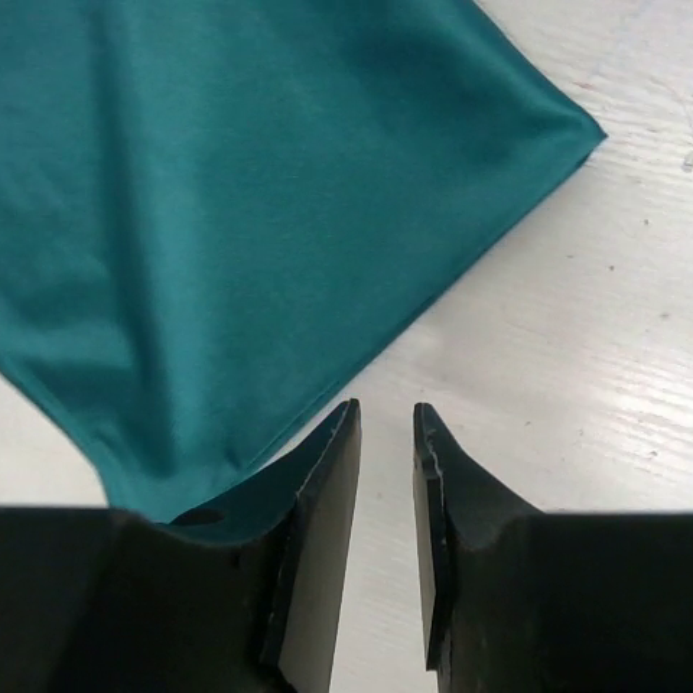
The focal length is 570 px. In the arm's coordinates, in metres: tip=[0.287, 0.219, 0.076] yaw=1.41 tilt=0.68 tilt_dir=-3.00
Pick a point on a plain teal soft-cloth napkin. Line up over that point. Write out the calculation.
Plain teal soft-cloth napkin: at (211, 198)
Where the gripper would land: (433, 359)
Error right in the picture ≈ -0.085 m
Error up in the picture ≈ 0.058 m
Picture right, in the arm's axes = (cos(yaw), sin(yaw)) = (cos(1.41), sin(1.41)) = (0.160, 0.987)
Picture up, in the arm's axes = (-sin(yaw), cos(yaw)) = (-0.987, 0.160)
Move = error right * picture right + error up * picture up = -0.085 * (0.160, 0.987) + 0.058 * (-0.987, 0.160) = (-0.071, -0.075) m
Goal = tip + move = (0.287, 0.219) + (-0.071, -0.075) = (0.216, 0.144) m
Distance to move = sqrt((-0.071)^2 + (-0.075)^2) = 0.103 m
Lined up already (within 0.02 m)? 0.103 >= 0.02, so no
